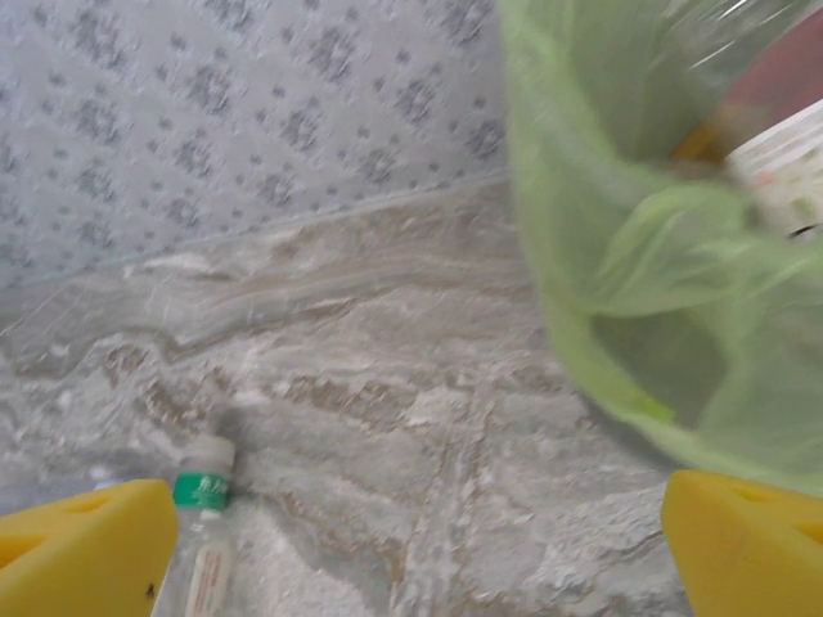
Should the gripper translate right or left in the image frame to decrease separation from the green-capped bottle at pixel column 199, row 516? left
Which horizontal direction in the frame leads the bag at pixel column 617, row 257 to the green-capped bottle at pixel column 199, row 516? left
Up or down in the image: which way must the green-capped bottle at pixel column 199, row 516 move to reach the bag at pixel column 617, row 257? up
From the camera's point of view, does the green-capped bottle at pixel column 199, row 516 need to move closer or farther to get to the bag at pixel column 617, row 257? closer
